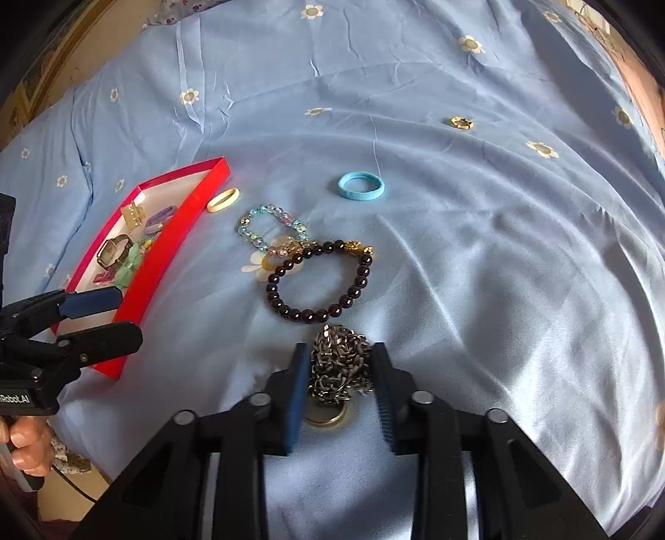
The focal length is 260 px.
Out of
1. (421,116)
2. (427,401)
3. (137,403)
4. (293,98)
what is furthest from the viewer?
(293,98)

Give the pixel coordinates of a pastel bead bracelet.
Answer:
(270, 229)

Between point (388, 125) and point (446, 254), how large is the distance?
20.0cm

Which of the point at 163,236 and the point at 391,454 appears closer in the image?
the point at 391,454

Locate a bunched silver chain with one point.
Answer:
[341, 366]

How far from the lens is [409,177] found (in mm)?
194

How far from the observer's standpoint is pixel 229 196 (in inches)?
10.05

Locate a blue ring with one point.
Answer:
(360,188)

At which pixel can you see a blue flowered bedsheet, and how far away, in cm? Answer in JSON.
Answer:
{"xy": [477, 258], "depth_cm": 13.8}

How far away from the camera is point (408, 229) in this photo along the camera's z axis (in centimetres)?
16.5

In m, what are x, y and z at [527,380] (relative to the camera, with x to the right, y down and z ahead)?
(0.084, 0.043, 0.085)

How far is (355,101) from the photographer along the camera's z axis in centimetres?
33.1

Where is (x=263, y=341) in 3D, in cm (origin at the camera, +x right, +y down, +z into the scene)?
(-4.2, 3.2, 13.7)

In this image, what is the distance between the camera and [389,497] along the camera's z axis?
7.5 centimetres

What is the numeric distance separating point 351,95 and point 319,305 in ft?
1.246

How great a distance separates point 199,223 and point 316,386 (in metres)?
0.218

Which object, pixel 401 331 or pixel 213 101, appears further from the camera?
pixel 213 101

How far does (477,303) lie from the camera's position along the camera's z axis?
0.120 m

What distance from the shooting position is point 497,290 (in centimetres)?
12.1

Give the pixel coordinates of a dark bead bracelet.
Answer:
[320,283]

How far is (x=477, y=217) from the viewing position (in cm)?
16.1

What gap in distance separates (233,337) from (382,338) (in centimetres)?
8.6
